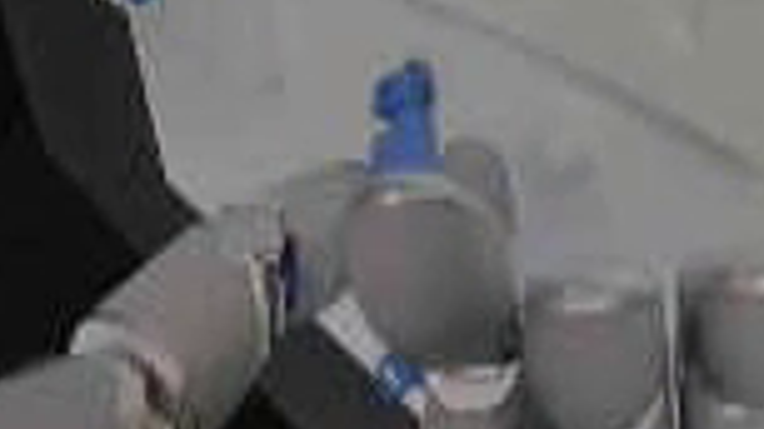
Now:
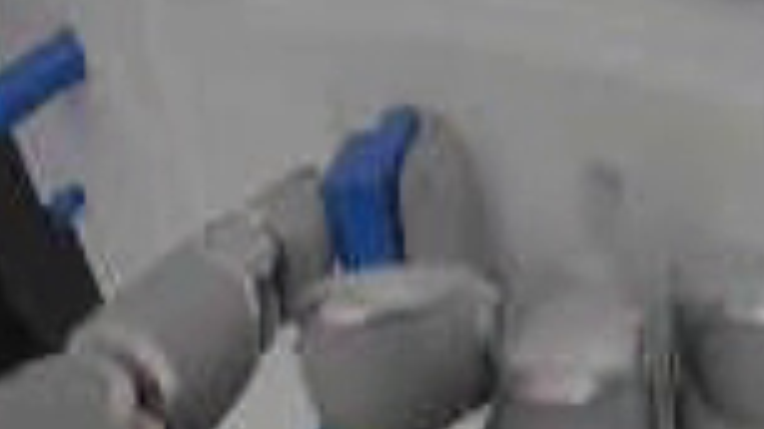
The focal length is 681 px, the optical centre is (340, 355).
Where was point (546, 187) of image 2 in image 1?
out of view
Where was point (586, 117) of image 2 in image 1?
out of view
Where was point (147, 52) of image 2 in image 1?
out of view
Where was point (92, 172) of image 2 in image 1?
out of view
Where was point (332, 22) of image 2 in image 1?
out of view
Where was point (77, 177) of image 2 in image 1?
out of view
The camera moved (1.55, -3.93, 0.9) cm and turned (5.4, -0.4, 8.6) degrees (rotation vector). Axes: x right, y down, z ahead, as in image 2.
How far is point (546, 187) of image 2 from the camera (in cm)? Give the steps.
In image 1: out of view, so can't triangulate
Depth by eye ~ 11.7 cm
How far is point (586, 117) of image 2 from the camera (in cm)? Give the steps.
In image 1: out of view, so can't triangulate
Depth by eye ~ 10.4 cm
